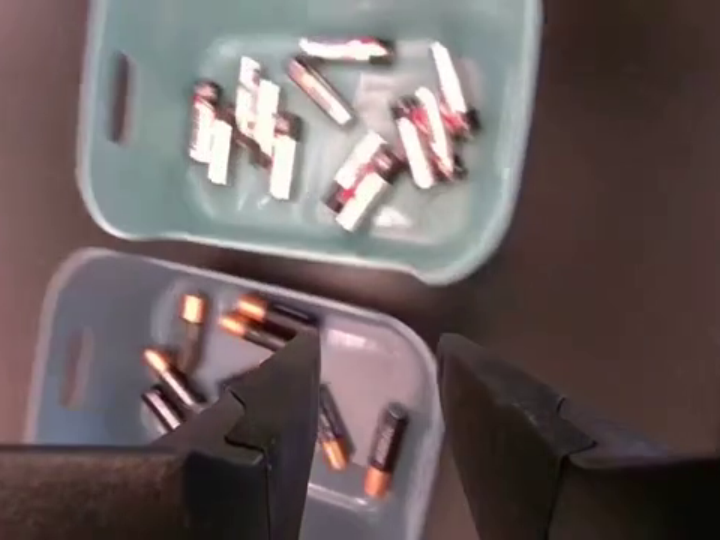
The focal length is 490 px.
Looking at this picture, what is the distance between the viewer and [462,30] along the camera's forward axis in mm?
254

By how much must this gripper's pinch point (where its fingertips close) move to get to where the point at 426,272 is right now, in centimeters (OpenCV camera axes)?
(2.3, -1.9, 9.3)

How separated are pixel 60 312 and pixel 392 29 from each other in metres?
0.233

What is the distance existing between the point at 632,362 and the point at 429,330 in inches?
4.11

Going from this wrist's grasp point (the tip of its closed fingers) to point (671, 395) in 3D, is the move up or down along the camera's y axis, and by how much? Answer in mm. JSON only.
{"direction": "down", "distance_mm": 44}

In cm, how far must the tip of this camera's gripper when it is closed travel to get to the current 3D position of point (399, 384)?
17.5

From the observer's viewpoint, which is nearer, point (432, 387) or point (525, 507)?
point (525, 507)

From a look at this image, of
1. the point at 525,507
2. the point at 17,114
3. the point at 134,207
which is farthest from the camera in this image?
the point at 17,114

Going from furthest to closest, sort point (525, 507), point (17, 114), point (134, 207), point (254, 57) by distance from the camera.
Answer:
point (17, 114) → point (254, 57) → point (134, 207) → point (525, 507)

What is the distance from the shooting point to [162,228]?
25.7 cm

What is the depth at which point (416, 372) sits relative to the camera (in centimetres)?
27.5

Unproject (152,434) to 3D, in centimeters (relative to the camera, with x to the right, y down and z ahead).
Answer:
(-13.7, 10.8, 31.1)

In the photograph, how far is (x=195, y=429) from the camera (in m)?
0.062

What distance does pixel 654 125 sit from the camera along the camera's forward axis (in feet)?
0.824

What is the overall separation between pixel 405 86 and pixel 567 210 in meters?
0.111

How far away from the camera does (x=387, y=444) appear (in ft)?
0.884

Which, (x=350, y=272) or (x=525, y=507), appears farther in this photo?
(x=350, y=272)

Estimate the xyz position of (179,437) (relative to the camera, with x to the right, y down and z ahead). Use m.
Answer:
(-0.023, 0.021, 0.060)

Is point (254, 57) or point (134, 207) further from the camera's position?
point (254, 57)

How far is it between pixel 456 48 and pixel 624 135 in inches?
3.83

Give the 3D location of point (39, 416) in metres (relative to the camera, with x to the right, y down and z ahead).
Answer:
(-0.170, 0.077, 0.246)

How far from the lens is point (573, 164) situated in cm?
26.0

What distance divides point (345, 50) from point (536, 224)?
0.141 m

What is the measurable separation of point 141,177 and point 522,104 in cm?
19.7

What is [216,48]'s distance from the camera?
295 millimetres

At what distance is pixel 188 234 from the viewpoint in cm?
26.2

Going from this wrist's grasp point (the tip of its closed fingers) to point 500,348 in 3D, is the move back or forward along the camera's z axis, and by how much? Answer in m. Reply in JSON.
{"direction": "forward", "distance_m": 0.161}
